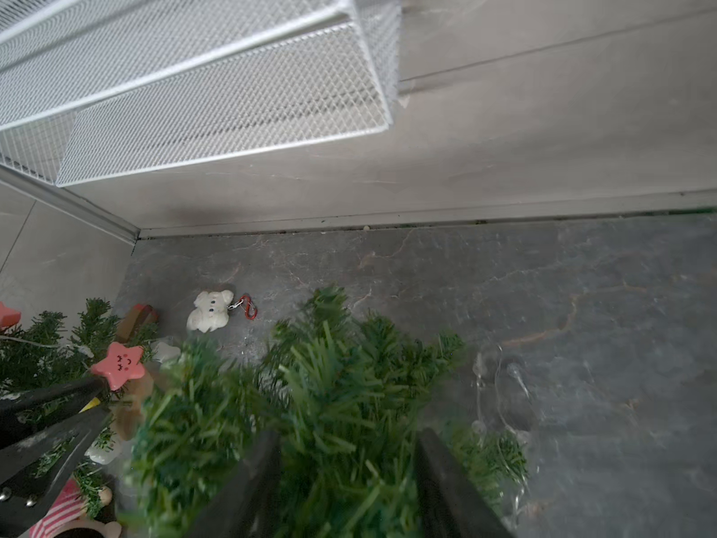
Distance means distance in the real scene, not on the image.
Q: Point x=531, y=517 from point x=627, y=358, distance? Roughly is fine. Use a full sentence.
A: The actual distance between point x=531, y=517 and point x=627, y=358 is close to 20 centimeters.
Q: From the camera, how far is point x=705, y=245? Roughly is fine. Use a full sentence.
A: The camera is separated from point x=705, y=245 by 37 centimeters.
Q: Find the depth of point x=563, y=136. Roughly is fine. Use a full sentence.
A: Point x=563, y=136 lies at roughly 33 centimeters from the camera.
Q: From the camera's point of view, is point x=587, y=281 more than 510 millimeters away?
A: nope
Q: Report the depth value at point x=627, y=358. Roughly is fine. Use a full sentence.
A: The range from the camera to point x=627, y=358 is 36 centimeters.
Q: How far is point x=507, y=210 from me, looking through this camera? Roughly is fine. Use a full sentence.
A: From the lens, point x=507, y=210 is about 45 centimeters away.
